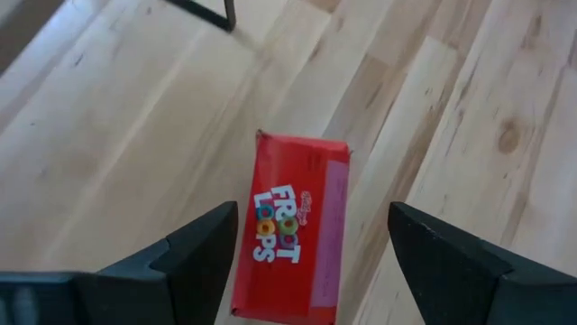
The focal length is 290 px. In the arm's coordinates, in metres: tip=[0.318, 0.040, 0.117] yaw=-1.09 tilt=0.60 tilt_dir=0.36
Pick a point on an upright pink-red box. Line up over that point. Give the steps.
Upright pink-red box: pixel (290, 228)
Spot straight below the gripper: (315, 216)
Error right in the image ≈ -0.009 m
Error up in the image ≈ -0.004 m
Image right, in the arm's axes = (cos(yaw), sin(yaw)) = (cos(-1.09), sin(-1.09)) = (0.462, -0.887)
Image up, in the arm's axes = (-sin(yaw), cos(yaw)) = (0.887, 0.462)
Move = error right · image right + error up · image up = -0.009 · (0.462, -0.887) + (-0.004) · (0.887, 0.462) = (-0.008, 0.006) m
New position = tip + move = (0.318, 0.040) + (-0.008, 0.006) = (0.310, 0.046) m
Length of the move = √((-0.008)² + 0.006²) = 0.010 m
Lined up to begin with (within 0.02 m)? 0.010 < 0.02, so yes
